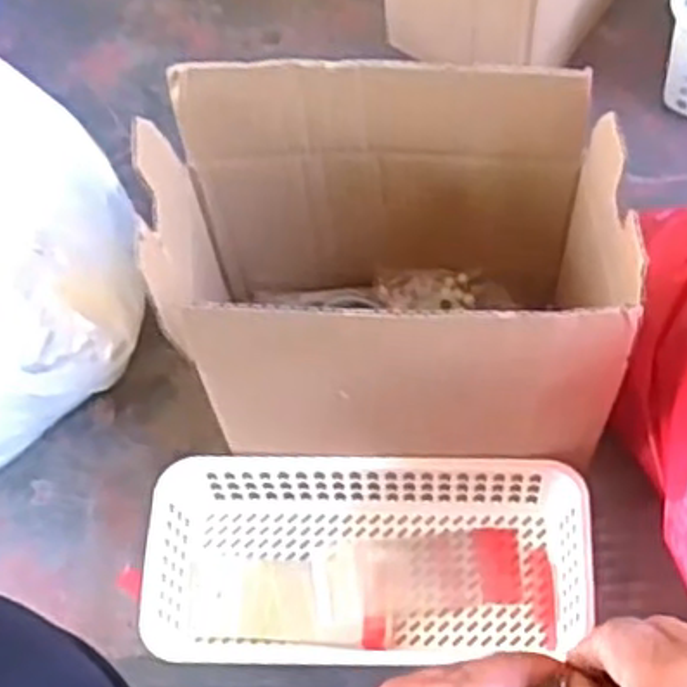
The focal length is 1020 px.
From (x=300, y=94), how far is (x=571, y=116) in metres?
0.145

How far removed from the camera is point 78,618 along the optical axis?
643 mm

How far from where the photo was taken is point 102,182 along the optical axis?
2.393 feet

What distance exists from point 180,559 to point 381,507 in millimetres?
132

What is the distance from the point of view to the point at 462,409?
22.47 inches

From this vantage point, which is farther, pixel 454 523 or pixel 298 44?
pixel 298 44

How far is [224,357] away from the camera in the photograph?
531 mm

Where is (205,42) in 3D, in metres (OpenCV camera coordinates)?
(-0.108, -0.235, 0.883)

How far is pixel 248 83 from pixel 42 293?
0.559 feet

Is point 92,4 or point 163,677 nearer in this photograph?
point 163,677

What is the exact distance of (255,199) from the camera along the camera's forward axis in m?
0.649

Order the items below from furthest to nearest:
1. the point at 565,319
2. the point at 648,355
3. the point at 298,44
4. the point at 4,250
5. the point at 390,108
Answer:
the point at 298,44, the point at 4,250, the point at 648,355, the point at 390,108, the point at 565,319

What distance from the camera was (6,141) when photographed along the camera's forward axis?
726mm

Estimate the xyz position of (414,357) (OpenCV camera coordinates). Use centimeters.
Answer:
(3.6, 0.8, 51.4)

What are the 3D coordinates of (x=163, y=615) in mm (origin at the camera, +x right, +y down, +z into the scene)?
(-109, 166, 613)

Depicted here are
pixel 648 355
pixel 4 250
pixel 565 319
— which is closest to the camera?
pixel 565 319

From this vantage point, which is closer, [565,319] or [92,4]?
[565,319]

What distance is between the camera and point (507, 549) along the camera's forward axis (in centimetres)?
64.7

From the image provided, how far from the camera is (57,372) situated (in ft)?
2.038

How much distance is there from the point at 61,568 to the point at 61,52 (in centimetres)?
43.0

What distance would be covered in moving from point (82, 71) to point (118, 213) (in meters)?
0.212

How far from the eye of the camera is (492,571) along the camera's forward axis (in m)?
0.640

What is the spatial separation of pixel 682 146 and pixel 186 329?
0.485 meters
